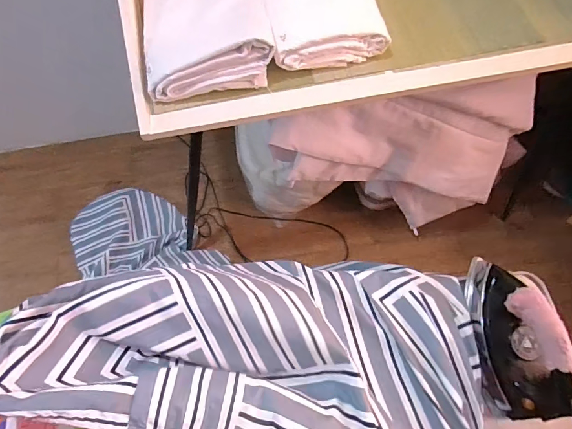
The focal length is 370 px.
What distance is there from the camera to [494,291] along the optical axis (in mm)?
580

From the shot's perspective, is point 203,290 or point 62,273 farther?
point 62,273

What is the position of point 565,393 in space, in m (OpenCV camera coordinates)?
(0.344, 0.225, 0.501)

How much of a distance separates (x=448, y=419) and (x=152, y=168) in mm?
1288

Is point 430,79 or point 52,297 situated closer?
point 52,297

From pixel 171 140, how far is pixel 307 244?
67.9 cm

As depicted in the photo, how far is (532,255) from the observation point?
119.6cm

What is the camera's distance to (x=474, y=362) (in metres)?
0.554

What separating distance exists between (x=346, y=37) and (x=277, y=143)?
302mm

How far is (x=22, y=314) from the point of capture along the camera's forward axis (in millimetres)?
460

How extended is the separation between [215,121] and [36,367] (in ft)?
1.618

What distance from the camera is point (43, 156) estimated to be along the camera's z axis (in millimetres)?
1433

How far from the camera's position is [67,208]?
1.327m

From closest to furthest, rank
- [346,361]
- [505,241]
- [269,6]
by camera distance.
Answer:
[346,361]
[269,6]
[505,241]

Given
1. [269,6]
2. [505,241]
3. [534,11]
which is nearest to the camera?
[269,6]

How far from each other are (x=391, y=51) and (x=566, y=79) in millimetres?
928

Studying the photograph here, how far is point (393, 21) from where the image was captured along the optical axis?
0.763 meters

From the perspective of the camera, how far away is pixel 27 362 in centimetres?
41.4

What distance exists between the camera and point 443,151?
3.323 ft

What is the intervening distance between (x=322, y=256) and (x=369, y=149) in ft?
1.682

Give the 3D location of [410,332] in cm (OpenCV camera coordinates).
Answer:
(18.2, 18.0, 57.6)

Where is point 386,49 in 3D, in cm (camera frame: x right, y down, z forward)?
(17.8, -30.1, 72.0)

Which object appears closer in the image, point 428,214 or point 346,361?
point 346,361
